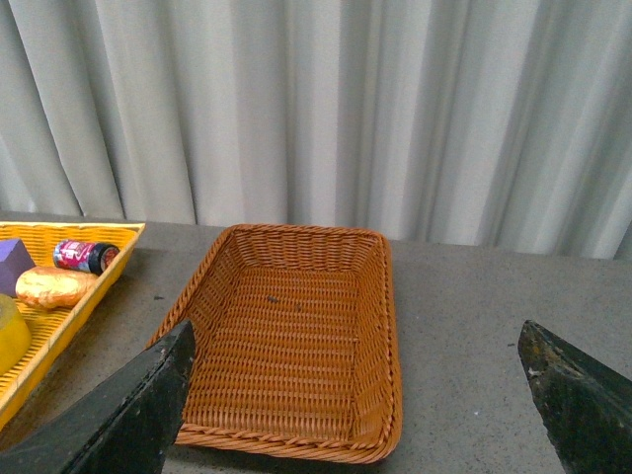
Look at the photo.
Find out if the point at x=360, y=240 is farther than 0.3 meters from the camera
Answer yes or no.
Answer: yes
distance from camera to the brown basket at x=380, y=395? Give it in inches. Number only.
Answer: 13.9
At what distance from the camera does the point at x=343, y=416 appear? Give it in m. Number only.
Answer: 0.380
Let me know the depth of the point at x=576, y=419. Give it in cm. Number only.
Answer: 8.0
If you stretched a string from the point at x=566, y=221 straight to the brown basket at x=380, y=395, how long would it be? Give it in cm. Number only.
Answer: 50.4
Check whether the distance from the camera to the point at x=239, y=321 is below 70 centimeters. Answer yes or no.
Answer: yes
